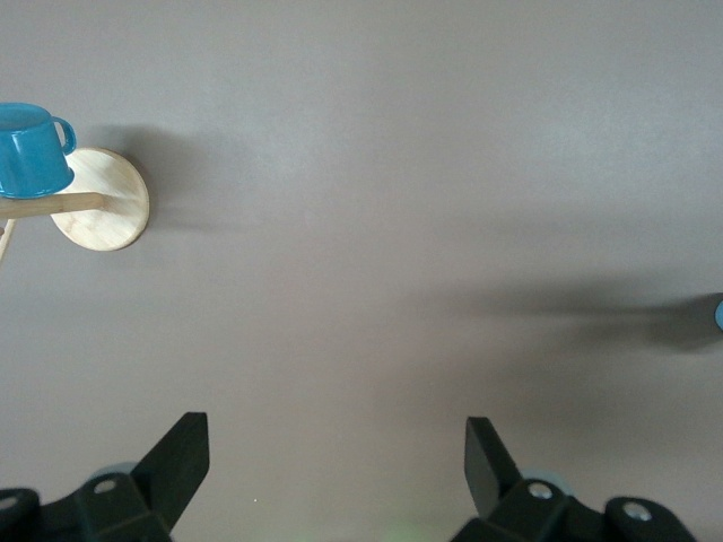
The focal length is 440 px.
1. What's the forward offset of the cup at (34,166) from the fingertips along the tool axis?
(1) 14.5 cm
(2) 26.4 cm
(2) 26.4 cm
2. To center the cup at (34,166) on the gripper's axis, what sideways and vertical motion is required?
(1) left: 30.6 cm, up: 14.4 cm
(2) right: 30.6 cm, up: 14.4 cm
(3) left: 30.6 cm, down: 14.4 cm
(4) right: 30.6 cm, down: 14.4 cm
(1) left: 30.6 cm, up: 14.4 cm
